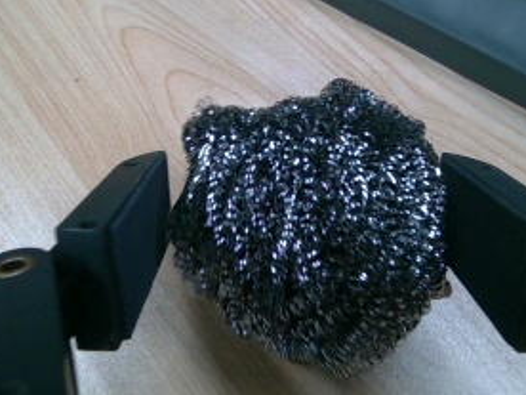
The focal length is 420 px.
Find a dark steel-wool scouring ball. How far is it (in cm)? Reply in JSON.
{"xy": [305, 222], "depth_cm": 7.8}
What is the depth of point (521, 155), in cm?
13.9
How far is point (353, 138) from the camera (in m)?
0.084
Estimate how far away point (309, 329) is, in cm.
7.8
